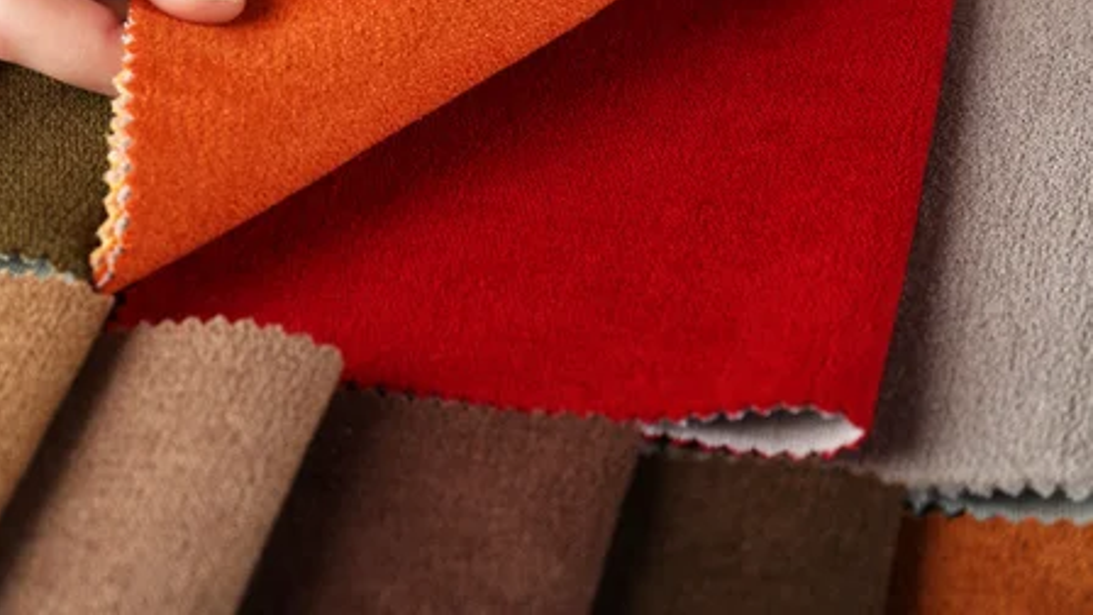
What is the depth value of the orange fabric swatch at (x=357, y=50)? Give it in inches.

18.4

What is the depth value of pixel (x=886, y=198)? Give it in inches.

18.5

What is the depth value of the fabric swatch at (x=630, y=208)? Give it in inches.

18.8

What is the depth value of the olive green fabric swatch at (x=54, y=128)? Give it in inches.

19.4

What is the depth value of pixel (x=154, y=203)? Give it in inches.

17.8

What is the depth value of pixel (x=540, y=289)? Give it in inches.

18.2

